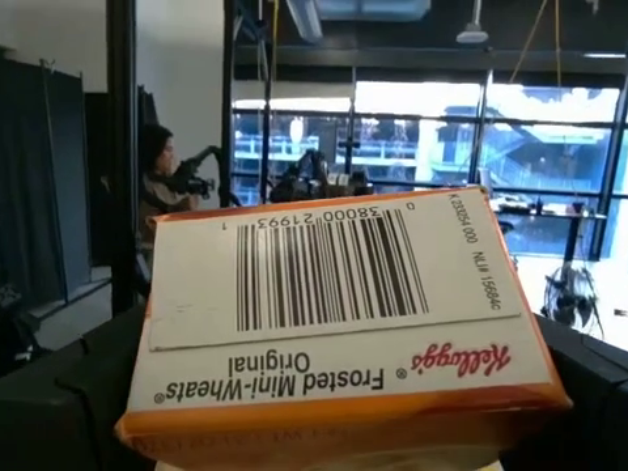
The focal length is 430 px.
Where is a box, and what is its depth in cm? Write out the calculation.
Pixel: (343, 353)
Edges: (138, 355), (536, 323)
Span in pixels = √((536 − 138)² + (355 − 323)²) = 399 px
True span ≈ 6.6 cm
Distance from the camera = focal length × true span ÷ span in pixels = 430 × 6.6 ÷ 399 = 7.1 cm
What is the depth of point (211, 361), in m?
0.071
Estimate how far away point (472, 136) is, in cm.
386.6
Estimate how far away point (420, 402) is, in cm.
6.5
